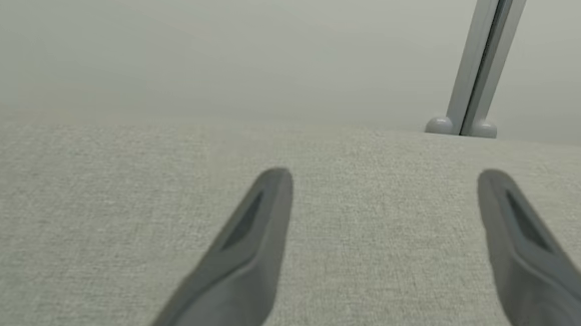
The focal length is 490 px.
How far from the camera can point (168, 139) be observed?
14.14 inches

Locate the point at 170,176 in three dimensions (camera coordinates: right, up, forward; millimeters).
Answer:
(-69, -8, 315)

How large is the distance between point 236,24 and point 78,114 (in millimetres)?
296

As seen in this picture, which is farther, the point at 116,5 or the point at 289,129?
the point at 116,5

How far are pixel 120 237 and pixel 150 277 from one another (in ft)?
0.113

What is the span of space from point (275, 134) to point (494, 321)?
0.689 feet

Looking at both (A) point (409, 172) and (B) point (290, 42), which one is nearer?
(A) point (409, 172)

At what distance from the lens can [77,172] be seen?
316 millimetres

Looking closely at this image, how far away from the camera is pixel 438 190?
0.312 meters

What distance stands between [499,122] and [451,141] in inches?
14.57

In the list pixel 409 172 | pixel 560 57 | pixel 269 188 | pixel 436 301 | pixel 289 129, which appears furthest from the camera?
pixel 560 57

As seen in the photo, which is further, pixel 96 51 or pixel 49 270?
pixel 96 51

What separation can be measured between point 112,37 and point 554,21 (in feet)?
1.882

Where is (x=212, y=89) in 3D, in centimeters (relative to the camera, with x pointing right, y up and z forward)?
(-10.0, 9.9, 68.6)

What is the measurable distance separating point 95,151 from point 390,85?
0.427 meters

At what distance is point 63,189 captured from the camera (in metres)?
0.302

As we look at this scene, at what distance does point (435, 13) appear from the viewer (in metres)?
0.611

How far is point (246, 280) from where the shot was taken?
0.268 ft

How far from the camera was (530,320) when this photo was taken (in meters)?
0.072

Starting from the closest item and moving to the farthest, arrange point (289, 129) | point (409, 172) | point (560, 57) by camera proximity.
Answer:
point (409, 172) → point (289, 129) → point (560, 57)

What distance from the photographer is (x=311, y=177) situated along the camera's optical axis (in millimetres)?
320

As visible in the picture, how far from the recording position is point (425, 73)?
654 mm

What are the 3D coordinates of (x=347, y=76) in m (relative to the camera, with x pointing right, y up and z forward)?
(0.077, 0.118, 0.662)
